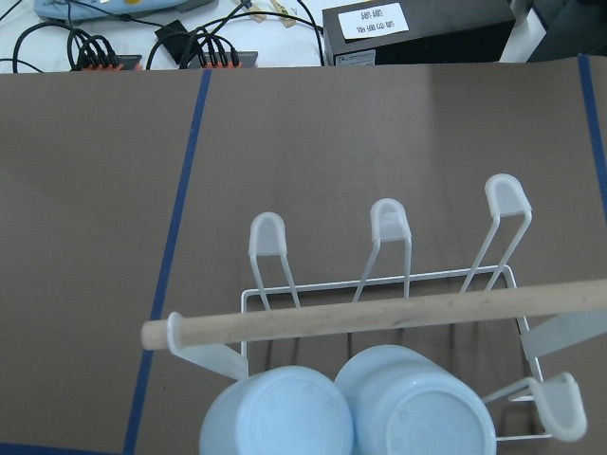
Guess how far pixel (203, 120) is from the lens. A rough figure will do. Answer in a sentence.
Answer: I'd say 47 centimetres.
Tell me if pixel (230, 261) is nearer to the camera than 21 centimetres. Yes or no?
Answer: No.
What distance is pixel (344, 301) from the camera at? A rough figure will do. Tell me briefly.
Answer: Maybe 38 centimetres.
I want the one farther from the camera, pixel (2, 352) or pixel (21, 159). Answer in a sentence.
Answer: Pixel (21, 159) is deeper.
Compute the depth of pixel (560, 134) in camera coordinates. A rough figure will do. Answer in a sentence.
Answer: It's about 42 centimetres away.
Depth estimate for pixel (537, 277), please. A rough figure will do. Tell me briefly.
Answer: Roughly 37 centimetres.
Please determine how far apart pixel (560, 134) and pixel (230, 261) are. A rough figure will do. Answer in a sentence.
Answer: It's about 34 centimetres.
